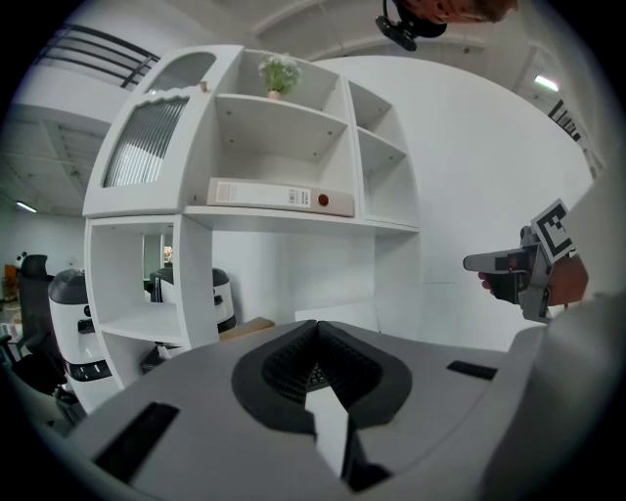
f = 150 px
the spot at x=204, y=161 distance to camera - 29.4 cm
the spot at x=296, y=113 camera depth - 32.8 cm
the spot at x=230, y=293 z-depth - 112.0 cm
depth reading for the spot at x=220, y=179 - 24.6 cm
